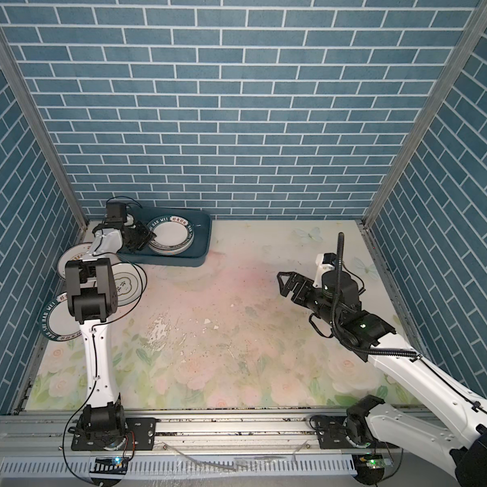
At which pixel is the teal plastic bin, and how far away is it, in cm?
(200, 218), 120.3 cm
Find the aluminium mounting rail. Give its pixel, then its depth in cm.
(195, 447), 74.3 cm
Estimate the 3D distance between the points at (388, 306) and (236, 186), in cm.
67.9
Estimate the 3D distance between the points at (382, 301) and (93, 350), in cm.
91.8
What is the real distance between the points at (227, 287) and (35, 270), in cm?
62.7
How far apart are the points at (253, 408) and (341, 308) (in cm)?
41.4
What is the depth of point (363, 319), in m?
0.594
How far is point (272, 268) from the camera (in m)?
1.105
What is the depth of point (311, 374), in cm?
85.3
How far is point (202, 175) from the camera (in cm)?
111.5
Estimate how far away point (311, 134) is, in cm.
99.0
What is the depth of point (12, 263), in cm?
84.4
